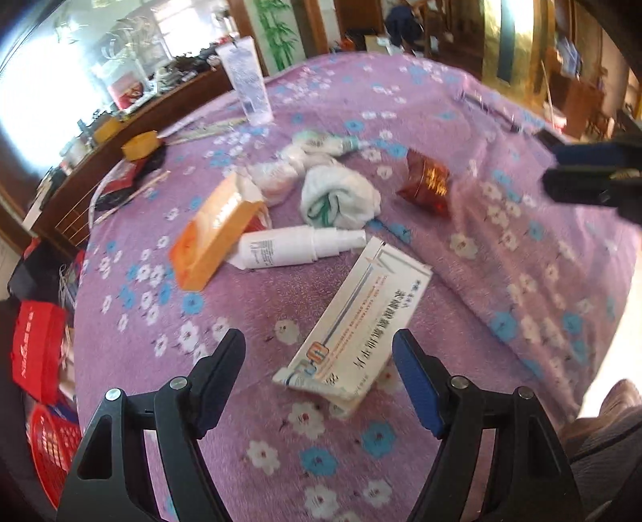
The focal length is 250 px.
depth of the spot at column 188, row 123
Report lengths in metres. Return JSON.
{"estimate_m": 0.452}
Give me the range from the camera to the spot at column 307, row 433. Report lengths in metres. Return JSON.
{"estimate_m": 0.134}
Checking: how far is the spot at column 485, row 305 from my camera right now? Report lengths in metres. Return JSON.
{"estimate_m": 0.145}
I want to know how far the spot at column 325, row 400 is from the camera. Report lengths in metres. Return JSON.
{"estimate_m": 0.143}
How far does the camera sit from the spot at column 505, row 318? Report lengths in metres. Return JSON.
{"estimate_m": 0.134}
